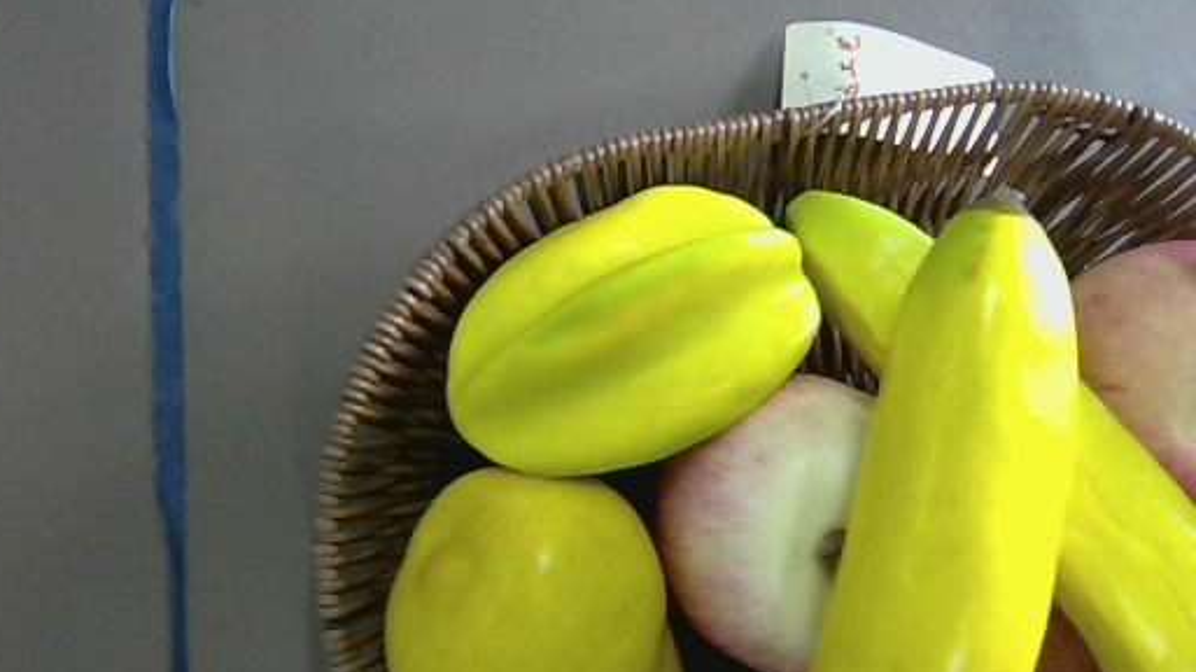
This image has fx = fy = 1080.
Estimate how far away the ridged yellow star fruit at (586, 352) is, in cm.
28.6
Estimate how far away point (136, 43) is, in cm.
34.4
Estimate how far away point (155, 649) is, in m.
0.33
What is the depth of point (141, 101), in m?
0.34
